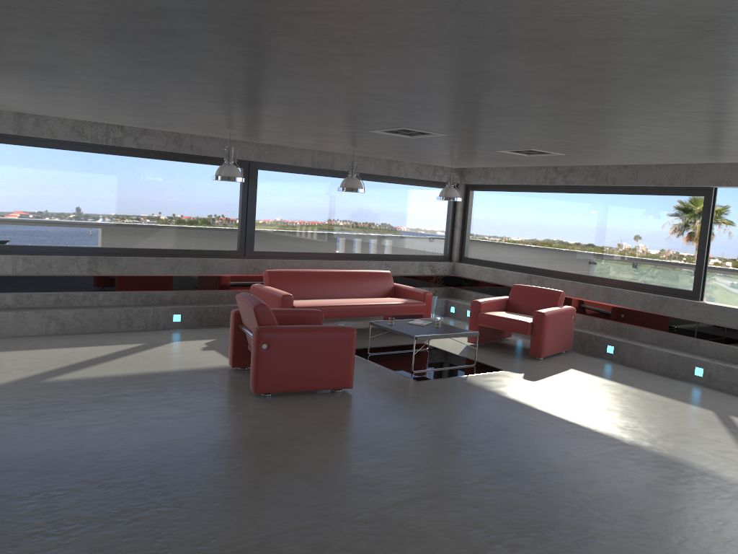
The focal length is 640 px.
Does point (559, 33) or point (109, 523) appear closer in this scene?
point (559, 33)

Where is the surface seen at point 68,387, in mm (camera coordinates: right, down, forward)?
(-2831, 1034, 6014)

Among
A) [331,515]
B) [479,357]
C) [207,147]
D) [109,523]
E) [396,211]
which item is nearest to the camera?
[109,523]

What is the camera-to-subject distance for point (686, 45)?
8.85 feet

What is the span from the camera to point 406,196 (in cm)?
1157

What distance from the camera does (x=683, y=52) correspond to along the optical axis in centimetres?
281

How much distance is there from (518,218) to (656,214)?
8.41 ft

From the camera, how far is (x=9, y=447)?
4.54 m

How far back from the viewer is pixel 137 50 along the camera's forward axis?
355cm

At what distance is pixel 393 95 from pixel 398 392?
3331 mm

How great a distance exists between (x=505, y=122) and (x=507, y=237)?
6295 millimetres

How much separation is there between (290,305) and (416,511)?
481cm

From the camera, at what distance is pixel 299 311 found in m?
7.21

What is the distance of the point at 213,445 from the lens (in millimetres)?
4846

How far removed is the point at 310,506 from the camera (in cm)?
398

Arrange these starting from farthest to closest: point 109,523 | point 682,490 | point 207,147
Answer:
point 207,147 → point 682,490 → point 109,523

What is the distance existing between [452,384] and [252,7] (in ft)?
17.1

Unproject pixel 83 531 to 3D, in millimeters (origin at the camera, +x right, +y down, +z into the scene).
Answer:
(-1558, 1392, 3493)

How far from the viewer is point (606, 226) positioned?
9677 millimetres

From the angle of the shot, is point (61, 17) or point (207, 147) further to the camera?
point (207, 147)

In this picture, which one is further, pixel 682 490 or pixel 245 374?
pixel 245 374

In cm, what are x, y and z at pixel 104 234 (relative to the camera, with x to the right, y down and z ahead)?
(-362, -59, 874)

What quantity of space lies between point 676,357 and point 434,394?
3.61 metres
